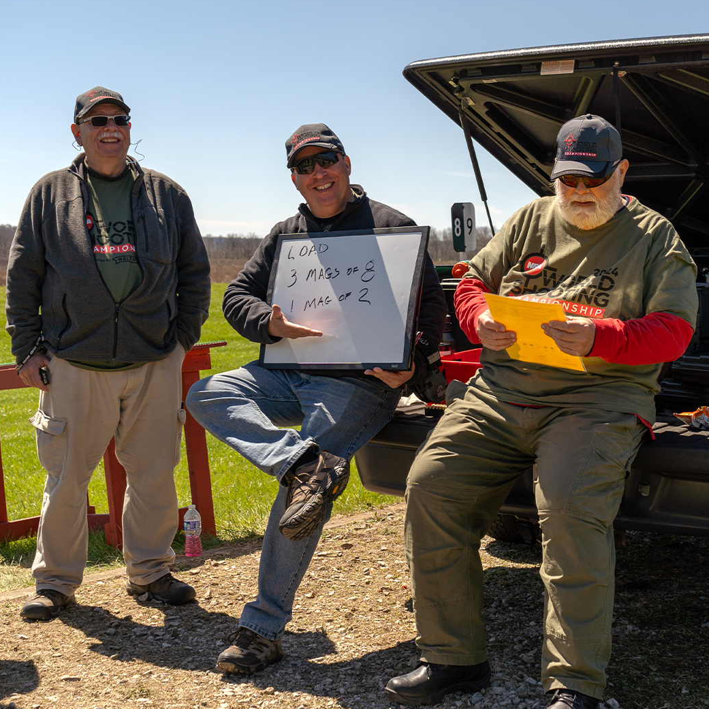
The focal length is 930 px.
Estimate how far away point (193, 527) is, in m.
4.832
